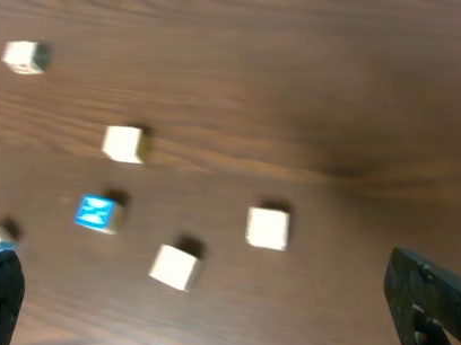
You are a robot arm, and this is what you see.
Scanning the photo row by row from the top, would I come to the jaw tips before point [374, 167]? no
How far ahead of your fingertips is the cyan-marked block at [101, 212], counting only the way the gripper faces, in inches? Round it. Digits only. 9
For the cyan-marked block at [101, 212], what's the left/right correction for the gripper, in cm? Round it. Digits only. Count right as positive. -9
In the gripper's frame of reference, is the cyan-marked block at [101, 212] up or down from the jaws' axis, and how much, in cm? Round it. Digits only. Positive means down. 13
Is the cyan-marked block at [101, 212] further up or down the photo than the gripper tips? up
